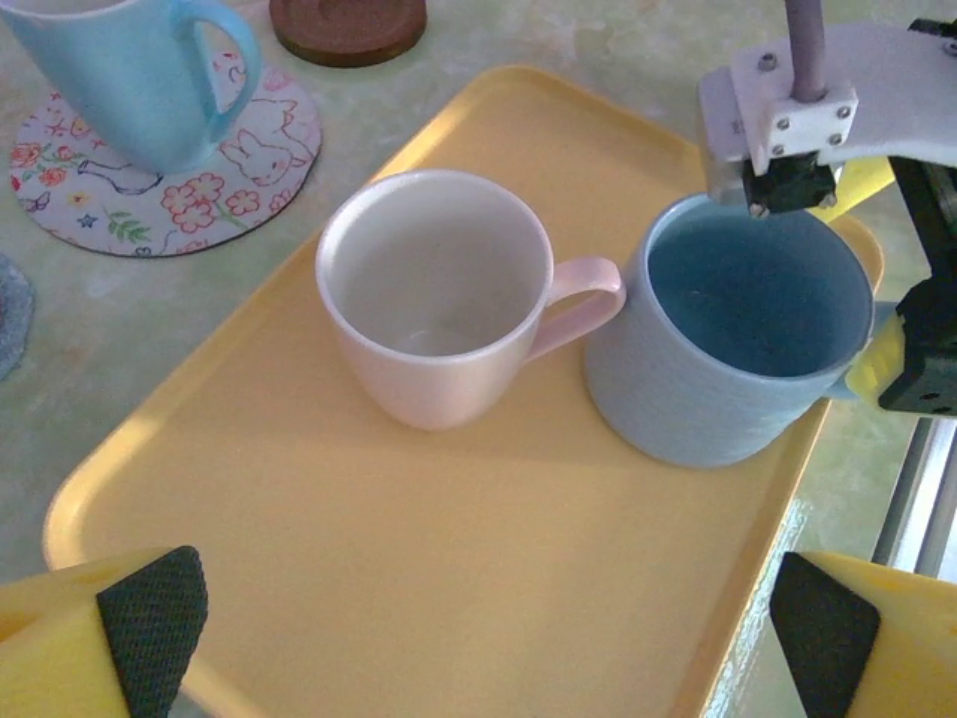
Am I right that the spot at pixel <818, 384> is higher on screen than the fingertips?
yes
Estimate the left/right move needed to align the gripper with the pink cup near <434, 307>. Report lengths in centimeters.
left by 2.6
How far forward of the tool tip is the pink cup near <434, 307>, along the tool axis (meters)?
0.191
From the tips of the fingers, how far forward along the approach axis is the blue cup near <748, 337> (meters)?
0.201
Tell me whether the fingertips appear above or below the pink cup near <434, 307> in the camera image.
below
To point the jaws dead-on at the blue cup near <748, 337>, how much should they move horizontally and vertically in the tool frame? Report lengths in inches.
right by 5.2 and down by 2.5
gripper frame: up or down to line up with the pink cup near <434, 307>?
down
